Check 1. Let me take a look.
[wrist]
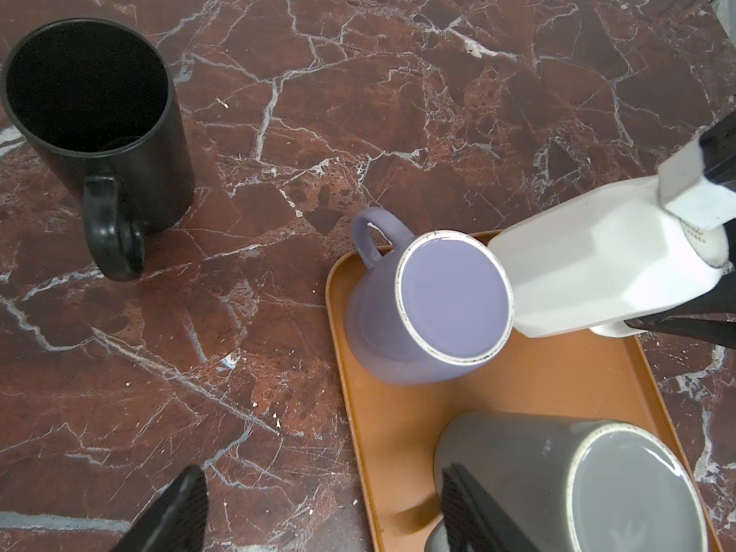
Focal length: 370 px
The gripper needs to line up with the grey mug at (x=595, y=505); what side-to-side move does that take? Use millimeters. 122mm right or so.
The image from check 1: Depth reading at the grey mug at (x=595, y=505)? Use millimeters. Roughly 164mm.
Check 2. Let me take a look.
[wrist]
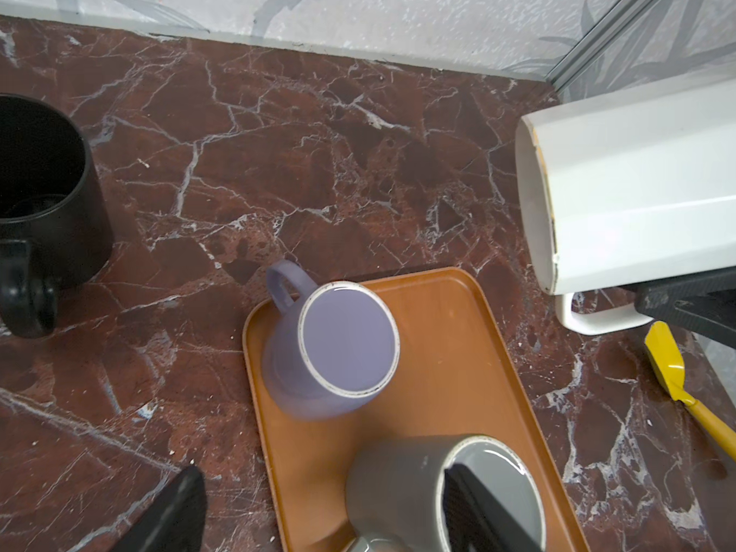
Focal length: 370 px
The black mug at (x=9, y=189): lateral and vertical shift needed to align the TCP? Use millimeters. Move the gripper 224mm left and 24mm up.
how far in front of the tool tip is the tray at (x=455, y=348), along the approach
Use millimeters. Something like 243mm.
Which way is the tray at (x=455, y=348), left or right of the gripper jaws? Confirmed: right.
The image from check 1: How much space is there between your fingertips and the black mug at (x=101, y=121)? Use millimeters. About 270mm.
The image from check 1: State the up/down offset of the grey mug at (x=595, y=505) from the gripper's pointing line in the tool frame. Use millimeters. Around 71mm down, I think.
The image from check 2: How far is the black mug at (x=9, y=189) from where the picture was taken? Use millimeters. Estimated at 261mm.
